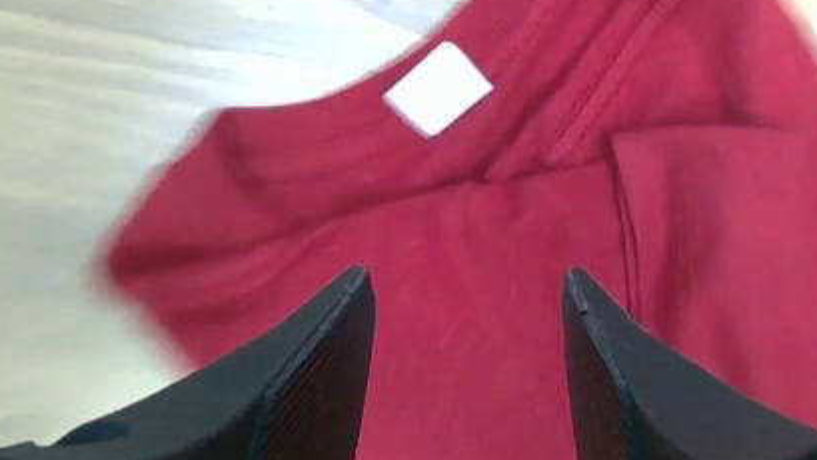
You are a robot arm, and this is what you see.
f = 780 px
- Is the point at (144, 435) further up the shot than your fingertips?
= Nope.
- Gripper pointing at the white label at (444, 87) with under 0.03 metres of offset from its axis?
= Nope.
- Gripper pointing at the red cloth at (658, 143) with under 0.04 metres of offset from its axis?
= Nope.
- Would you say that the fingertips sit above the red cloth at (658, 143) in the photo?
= Nope.
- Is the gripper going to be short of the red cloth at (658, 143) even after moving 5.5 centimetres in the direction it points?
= Yep.
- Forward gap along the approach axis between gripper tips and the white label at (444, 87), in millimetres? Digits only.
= 117
